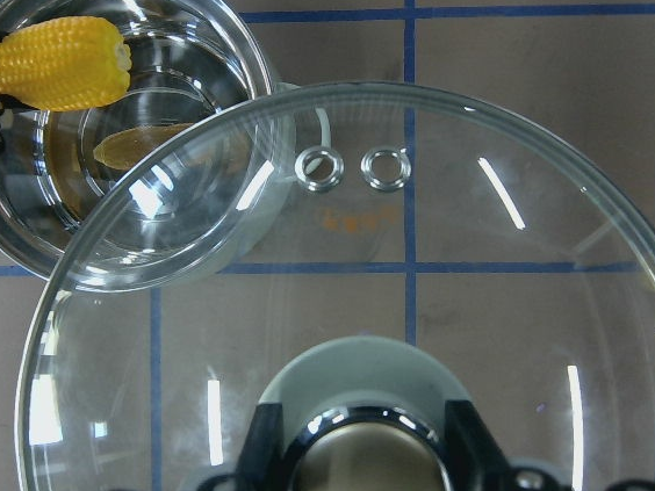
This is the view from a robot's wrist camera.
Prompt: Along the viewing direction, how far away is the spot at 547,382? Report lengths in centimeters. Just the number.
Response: 47.1

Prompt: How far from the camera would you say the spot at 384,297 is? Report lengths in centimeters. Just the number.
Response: 48.8

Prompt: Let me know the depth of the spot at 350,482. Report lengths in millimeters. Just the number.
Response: 128

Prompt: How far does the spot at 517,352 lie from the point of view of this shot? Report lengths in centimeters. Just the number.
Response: 48.2

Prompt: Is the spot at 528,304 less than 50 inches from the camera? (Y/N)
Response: Y

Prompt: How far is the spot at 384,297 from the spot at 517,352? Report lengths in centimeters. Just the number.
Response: 12.7

